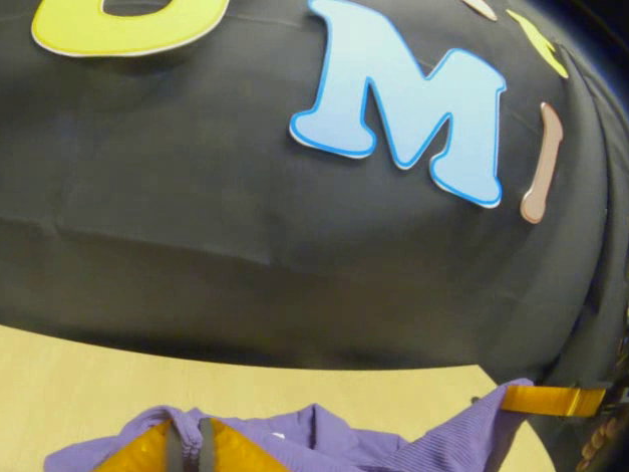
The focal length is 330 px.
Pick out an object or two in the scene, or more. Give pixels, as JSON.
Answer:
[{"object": "shirt", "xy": [350, 467]}]

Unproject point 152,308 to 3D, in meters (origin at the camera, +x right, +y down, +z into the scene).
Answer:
(-0.221, 0.115, 0.391)

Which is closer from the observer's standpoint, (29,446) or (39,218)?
(29,446)

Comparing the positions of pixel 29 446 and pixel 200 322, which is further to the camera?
pixel 200 322

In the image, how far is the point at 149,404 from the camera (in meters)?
0.301

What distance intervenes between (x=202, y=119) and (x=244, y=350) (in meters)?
0.384

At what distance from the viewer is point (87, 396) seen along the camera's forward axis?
10.47 inches

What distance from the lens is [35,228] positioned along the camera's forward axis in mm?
297

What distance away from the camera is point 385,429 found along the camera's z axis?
408 mm

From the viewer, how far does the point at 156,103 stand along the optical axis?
31.0cm

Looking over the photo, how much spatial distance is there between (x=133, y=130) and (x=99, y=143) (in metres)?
0.045

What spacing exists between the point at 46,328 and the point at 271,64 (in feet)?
1.775

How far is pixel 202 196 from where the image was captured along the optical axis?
14.35 inches

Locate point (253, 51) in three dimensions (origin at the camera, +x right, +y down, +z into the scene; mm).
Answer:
(-46, -252, 326)

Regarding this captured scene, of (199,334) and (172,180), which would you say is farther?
(199,334)

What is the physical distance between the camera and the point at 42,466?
5.65 inches

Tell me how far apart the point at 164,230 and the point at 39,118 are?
23.5cm

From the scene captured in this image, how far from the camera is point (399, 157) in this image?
433 millimetres
